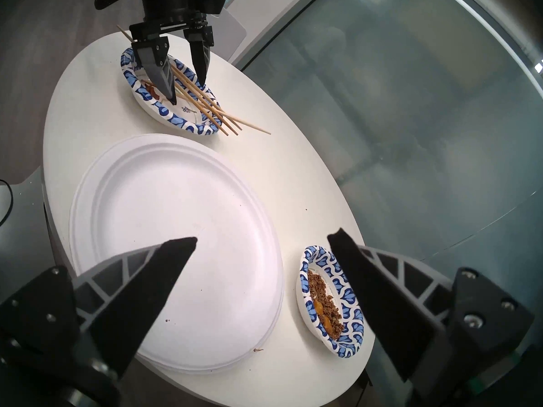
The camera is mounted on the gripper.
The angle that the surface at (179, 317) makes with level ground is 5 degrees.
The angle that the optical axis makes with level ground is 30 degrees.
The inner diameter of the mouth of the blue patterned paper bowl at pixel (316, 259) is 161 millimetres.
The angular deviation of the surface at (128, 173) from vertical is 58 degrees.
